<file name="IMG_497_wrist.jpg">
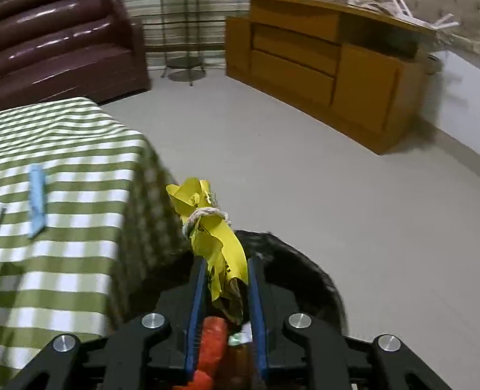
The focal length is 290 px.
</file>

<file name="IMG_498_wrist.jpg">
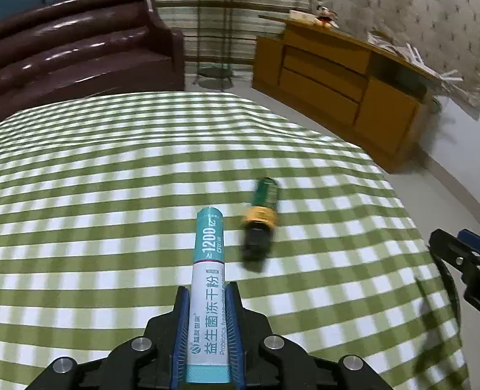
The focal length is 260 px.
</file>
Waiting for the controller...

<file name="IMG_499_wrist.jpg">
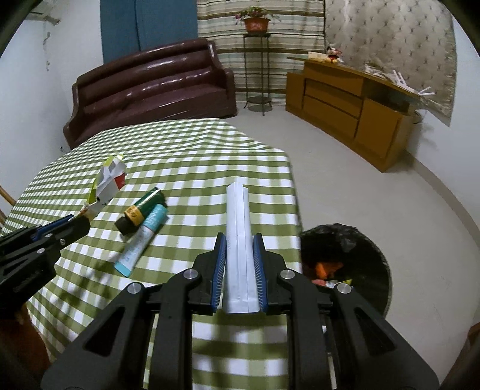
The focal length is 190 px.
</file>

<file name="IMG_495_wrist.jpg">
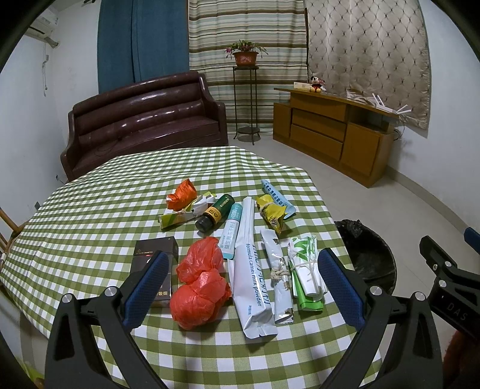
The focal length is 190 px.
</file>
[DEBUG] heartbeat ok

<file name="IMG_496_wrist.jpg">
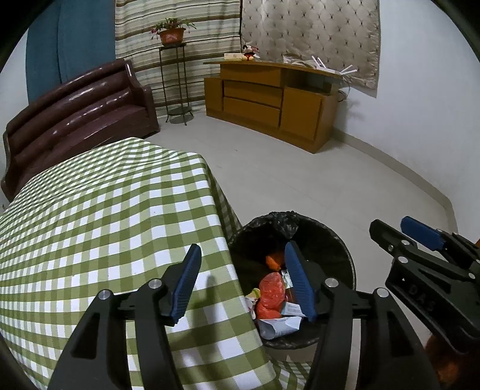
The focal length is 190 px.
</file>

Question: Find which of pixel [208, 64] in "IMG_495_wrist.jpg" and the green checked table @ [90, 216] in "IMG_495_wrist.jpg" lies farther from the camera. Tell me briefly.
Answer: Pixel [208, 64] in "IMG_495_wrist.jpg", I'd say.

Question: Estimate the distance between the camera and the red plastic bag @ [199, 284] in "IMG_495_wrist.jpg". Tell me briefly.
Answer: It's about 14.4 cm away.

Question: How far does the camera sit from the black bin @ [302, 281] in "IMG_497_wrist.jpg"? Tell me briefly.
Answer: Roughly 31.2 cm from the viewpoint.

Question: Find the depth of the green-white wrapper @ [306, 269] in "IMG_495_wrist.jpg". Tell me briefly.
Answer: It's 17.0 cm away.

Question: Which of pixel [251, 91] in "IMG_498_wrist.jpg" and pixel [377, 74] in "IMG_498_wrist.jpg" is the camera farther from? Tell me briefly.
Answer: Pixel [251, 91] in "IMG_498_wrist.jpg", I'd say.

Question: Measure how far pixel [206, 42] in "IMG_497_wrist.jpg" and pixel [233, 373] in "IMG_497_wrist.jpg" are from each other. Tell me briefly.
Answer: Approximately 229.1 cm.

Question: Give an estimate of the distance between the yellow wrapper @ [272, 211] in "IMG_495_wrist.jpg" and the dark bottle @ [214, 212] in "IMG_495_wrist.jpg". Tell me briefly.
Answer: roughly 7.8 cm

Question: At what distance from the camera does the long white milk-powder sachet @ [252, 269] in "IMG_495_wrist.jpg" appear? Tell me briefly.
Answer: Close to 17.0 cm.

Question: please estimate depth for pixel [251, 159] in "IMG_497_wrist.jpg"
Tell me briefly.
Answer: I'd say 129.3 cm.

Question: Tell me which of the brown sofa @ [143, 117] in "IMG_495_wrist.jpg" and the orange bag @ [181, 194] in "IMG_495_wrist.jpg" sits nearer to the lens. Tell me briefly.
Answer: The orange bag, by the look of it.

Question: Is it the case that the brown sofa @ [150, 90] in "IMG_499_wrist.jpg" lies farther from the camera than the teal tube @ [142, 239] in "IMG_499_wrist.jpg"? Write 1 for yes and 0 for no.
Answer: 1

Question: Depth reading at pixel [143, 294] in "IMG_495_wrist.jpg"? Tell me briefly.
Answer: Somewhere near 7.1 cm.

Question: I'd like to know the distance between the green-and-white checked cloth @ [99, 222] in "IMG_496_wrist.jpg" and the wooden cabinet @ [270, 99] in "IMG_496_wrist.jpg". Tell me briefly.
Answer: About 150.9 cm.

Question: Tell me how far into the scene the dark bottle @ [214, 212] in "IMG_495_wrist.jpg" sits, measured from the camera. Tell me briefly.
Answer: I'd say 25.1 cm.

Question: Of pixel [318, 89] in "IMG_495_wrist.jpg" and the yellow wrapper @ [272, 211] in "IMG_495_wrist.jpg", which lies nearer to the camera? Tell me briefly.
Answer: Closer: the yellow wrapper @ [272, 211] in "IMG_495_wrist.jpg"

